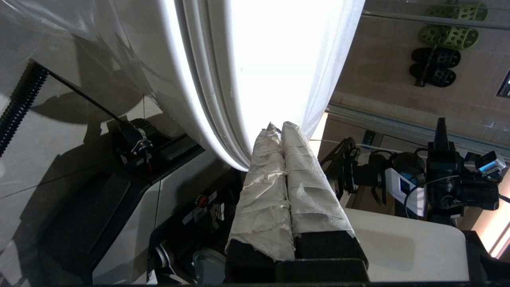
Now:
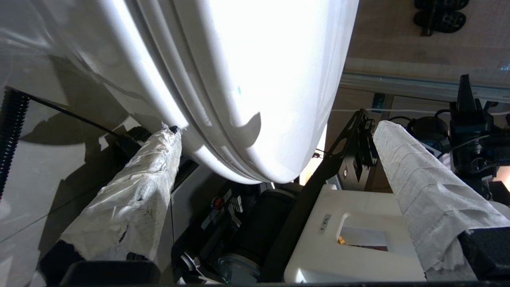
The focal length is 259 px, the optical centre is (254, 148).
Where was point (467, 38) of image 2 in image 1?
[456, 94]
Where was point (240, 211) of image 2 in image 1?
[222, 219]
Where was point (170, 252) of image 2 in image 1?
[149, 237]
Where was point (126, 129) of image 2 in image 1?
[128, 119]
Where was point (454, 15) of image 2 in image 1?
[446, 72]
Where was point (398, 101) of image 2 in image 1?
[386, 141]
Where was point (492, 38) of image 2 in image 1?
[477, 97]
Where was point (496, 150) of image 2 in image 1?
[465, 190]
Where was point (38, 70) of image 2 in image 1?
[61, 50]
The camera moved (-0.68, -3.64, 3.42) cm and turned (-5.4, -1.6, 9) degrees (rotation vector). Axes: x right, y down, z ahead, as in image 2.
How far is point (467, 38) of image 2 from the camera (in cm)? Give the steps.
Same point in image 1: (456, 94)
Lens distortion: small
Without the rotation = (456, 94) rotated by (5.4, 1.6, -9) degrees = (461, 33)
Disparity in x = 461 − 467 = -6 px, too small to triangulate
Depth ≈ 122.6 cm
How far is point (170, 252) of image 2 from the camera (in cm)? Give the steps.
Same point in image 1: (149, 237)
Lens distortion: small
Without the rotation = (149, 237) rotated by (5.4, 1.6, -9) degrees = (173, 224)
Disparity in y = 224 − 252 = -28 px
Pixels from centre = 224 − 148 = 76 px
Depth = (focal length × move down − pixels from centre × move ahead) / disparity = (259 × (-3.64) − 76 × 3.42) / (-28) = (-942.76 − 259.92) / (-28) = -1202.68 / (-28) = 43.0 cm
